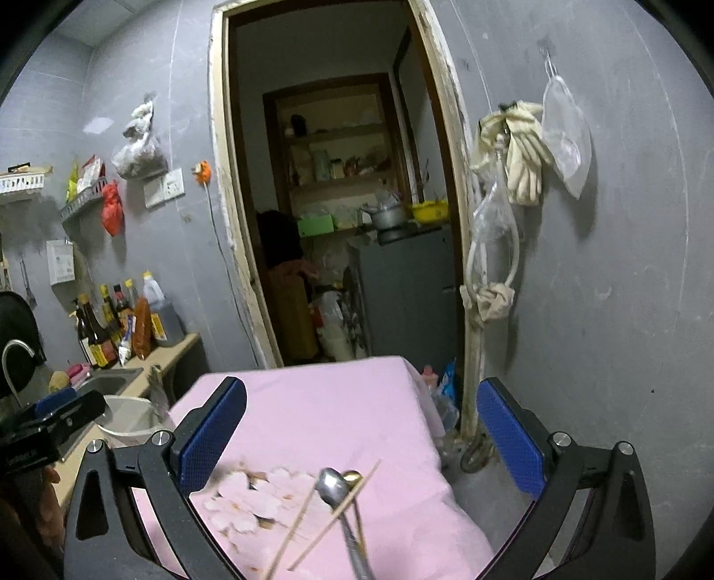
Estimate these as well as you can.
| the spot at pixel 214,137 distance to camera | 64 cm. |
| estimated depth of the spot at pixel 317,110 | 175 cm. |
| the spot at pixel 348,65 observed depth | 151 cm. |
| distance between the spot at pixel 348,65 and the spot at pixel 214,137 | 159 cm. |
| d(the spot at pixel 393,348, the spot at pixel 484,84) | 117 cm. |
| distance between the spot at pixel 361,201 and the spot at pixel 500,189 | 154 cm. |
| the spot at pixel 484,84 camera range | 59 cm. |
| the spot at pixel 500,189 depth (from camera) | 58 cm. |
